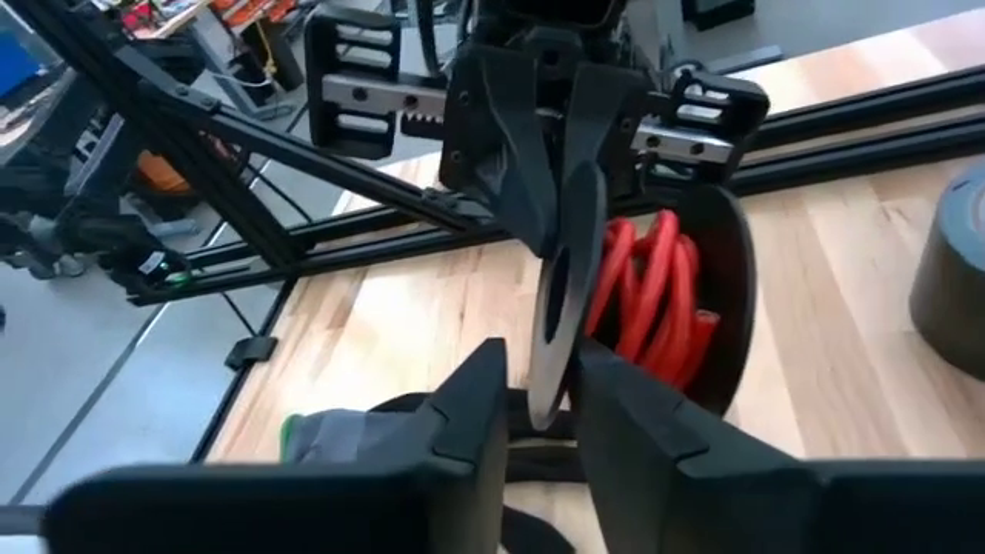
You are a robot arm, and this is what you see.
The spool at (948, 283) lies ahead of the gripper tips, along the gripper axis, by 13.1 centimetres.
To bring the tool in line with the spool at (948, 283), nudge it right.
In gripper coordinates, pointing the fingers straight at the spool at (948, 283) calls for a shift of 21.6 centimetres to the right and 3.5 centimetres down.
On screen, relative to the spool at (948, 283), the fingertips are lower.
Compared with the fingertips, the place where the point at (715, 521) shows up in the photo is lower.
